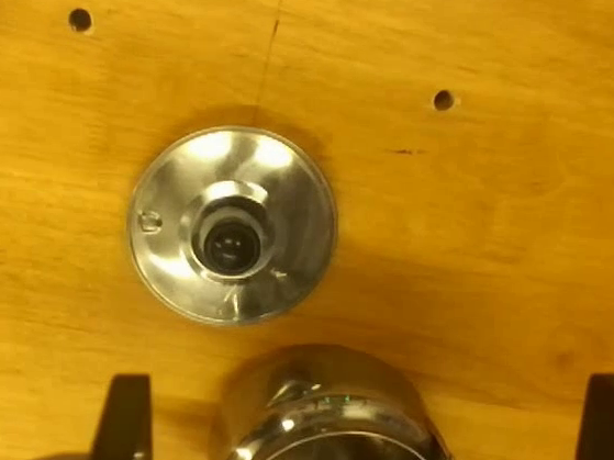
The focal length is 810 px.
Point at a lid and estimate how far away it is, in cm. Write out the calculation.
Position in the image: (232, 214)
Edges: (127, 225), (335, 225)
Apparent size = 335 - 127 = 208 px
True size: about 9.5 cm
Distance from the camera = focal length * true size / apparent size = 810 * 9.5 / 208 = 37.0 cm
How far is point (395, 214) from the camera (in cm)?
37.7
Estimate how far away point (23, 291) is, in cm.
38.8
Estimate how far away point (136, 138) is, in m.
0.358
